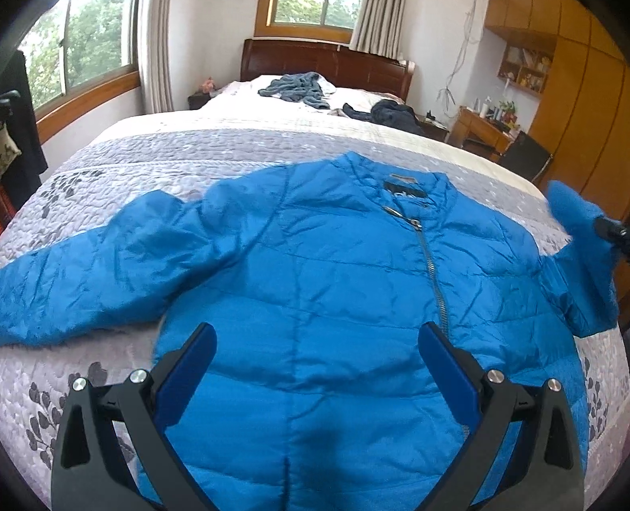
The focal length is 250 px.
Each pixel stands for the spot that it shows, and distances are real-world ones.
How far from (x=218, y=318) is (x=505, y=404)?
0.17 m

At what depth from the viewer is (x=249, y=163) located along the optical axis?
36.0 centimetres

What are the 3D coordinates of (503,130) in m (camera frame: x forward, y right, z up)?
(1.668, 1.850, 1.249)

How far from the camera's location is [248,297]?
178 mm

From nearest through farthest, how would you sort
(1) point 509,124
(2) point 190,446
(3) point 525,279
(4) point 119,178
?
1. (2) point 190,446
2. (3) point 525,279
3. (4) point 119,178
4. (1) point 509,124

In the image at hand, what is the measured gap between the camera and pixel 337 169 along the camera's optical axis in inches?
12.64

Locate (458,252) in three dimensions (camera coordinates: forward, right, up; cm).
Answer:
(25.4, 16.7, 0.4)

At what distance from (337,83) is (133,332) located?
267.8cm

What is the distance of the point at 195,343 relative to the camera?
0.09m

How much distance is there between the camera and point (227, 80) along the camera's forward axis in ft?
6.76

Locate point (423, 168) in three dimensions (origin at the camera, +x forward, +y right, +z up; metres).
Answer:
(0.435, 0.214, 0.173)

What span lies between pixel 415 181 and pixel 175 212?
1.125ft

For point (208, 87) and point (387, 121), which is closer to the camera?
point (387, 121)

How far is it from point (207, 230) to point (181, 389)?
0.522 ft

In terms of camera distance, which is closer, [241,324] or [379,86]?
[241,324]

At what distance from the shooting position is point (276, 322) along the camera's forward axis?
168 millimetres

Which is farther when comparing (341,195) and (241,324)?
(341,195)

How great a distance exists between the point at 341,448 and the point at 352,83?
274.3 centimetres

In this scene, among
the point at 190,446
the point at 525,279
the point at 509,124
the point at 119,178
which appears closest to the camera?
the point at 190,446

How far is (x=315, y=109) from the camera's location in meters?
1.62

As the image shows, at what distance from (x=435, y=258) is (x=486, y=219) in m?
0.16

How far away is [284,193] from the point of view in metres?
0.27

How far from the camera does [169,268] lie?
16.6 cm
